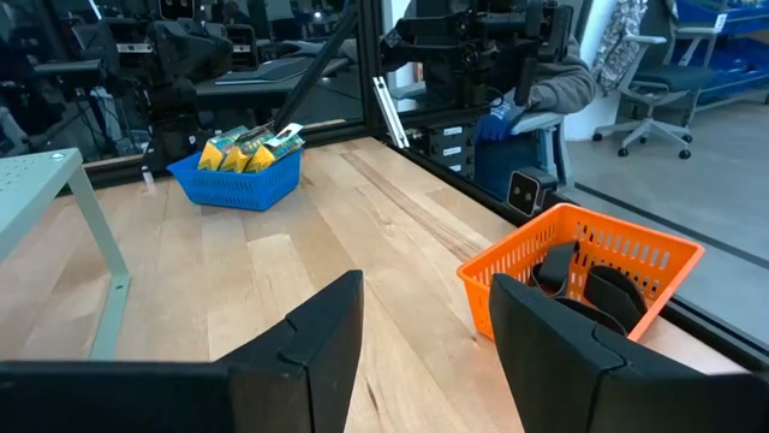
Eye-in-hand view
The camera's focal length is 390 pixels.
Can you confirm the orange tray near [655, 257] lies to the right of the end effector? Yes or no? yes
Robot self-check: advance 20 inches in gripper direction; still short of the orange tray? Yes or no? no
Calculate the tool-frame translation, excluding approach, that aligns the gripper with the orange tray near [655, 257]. right: 8.4 inches / down: 3.3 inches
